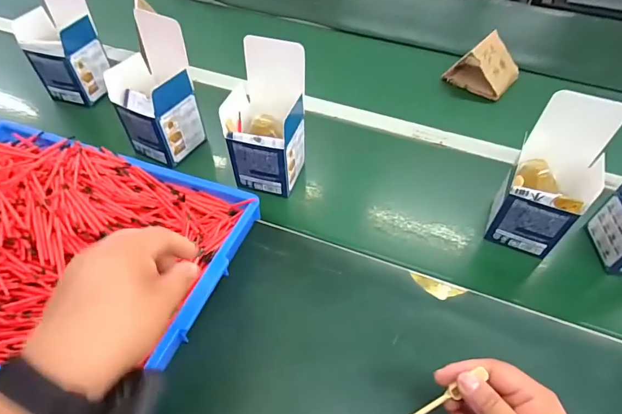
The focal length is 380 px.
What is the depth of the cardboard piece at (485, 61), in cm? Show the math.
Endpoints: (442, 79), (498, 32)
Actual size ≈ 13.5 cm
Size in the image = √((498 - 442)² + (79 - 32)²) = 73 px
Depth = focal length × actual size / size in the image = 380 × 13.5 / 73 = 70.3 cm
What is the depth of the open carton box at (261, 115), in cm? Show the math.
Endpoints: (262, 36), (262, 191)
Actual size ≈ 20.8 cm
Size in the image = 191 - 36 = 155 px
Depth = focal length × actual size / size in the image = 380 × 20.8 / 155 = 51.0 cm
